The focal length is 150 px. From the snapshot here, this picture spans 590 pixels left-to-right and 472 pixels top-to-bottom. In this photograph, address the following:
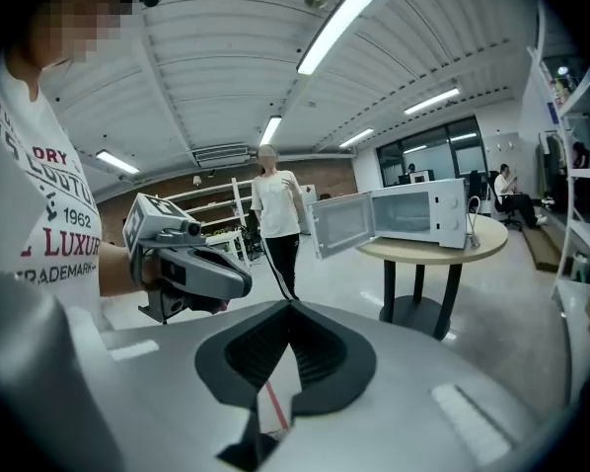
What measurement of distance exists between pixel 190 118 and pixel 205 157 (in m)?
1.450

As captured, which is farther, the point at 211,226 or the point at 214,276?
the point at 211,226

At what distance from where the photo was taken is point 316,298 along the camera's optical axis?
1.702m

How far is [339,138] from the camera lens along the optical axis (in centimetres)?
413.2

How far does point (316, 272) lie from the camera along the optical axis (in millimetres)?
2394

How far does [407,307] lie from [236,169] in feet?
16.904

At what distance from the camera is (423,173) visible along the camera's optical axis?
2373 millimetres

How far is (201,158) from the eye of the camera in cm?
330.3

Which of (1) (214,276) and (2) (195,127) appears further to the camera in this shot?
(2) (195,127)

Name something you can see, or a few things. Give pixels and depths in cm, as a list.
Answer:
- white microwave (418,213): 56.1 cm

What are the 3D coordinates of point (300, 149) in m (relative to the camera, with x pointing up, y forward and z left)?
(3.124, 4.929, -0.198)

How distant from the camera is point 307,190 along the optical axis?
4652mm

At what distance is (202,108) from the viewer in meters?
1.853

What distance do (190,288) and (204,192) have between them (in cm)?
451.1

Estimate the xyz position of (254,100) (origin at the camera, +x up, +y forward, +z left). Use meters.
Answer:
(2.436, 2.061, 0.739)

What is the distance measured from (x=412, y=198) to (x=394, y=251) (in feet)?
0.837

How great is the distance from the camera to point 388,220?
718 mm

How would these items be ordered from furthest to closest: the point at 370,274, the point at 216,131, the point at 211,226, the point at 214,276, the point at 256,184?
1. the point at 211,226
2. the point at 216,131
3. the point at 370,274
4. the point at 256,184
5. the point at 214,276
